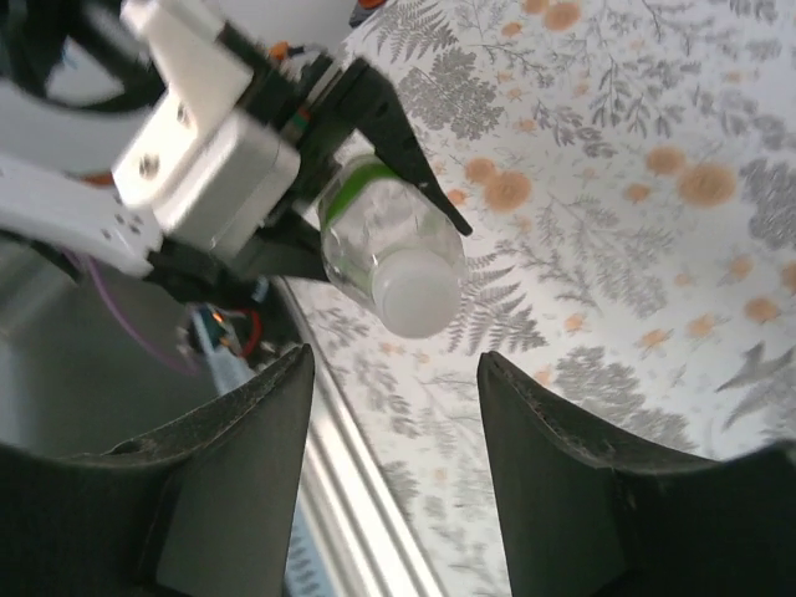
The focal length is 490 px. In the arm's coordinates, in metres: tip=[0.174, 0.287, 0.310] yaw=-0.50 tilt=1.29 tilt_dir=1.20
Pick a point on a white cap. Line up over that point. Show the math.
White cap: pixel (416, 291)
Spot straight below the gripper: (548, 447)
Offset right in the picture ≈ -0.002 m
Offset up in the picture ≈ 0.030 m
Picture right, in the arm's axes = (cos(yaw), sin(yaw)) = (cos(-0.50), sin(-0.50)) = (0.878, -0.479)
Picture up, in the arm's axes = (-sin(yaw), cos(yaw)) = (0.479, 0.878)
Move = offset right × picture right + offset up × picture up = -0.002 × (0.878, -0.479) + 0.030 × (0.479, 0.878) = (0.013, 0.027) m
New position = tip + move = (0.174, 0.287) + (0.013, 0.027) = (0.187, 0.314) m
Length of the move = √(0.013² + 0.027²) = 0.030 m
Lined up to begin with (within 0.02 m)? 0.030 ≥ 0.02, so no
